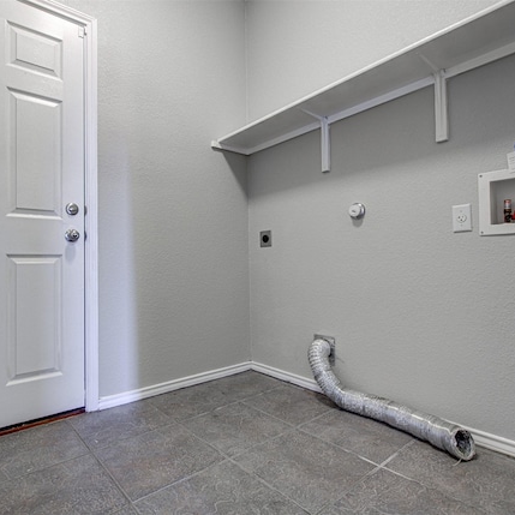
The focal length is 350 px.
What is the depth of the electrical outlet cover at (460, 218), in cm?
148.7
